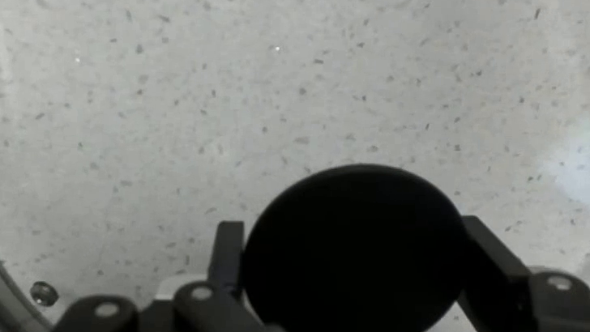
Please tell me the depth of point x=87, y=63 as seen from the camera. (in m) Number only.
0.194
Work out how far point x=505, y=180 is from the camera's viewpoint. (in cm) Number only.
23.8
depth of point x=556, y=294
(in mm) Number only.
121
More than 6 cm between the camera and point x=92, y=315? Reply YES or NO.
YES
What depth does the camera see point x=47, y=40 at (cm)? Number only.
18.9
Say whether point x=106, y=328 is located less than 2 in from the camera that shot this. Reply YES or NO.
NO
